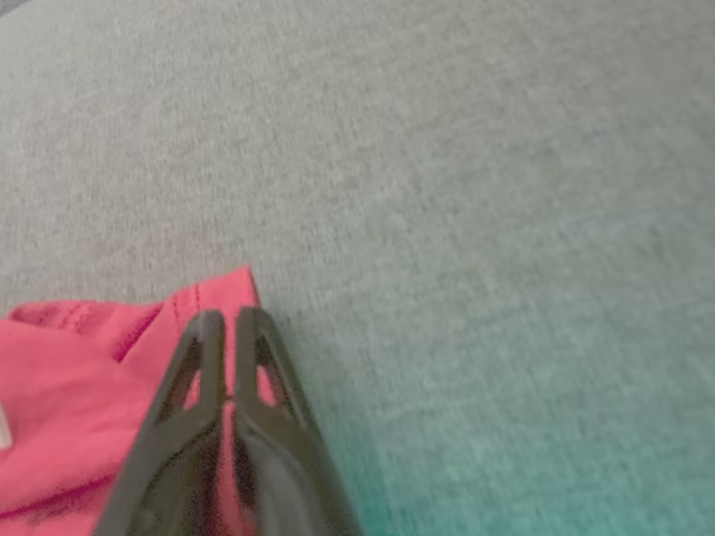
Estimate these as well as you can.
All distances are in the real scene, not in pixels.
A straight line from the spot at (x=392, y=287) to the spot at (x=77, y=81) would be 0.160 m long.
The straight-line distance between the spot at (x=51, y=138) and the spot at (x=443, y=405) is 0.164 m.
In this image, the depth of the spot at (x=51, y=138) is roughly 0.204 m.
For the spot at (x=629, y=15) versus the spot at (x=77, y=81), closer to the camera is the spot at (x=629, y=15).
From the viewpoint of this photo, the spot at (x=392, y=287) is 0.139 m away.
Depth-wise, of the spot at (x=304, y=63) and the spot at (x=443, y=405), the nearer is the spot at (x=443, y=405).
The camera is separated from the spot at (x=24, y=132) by 0.212 m.
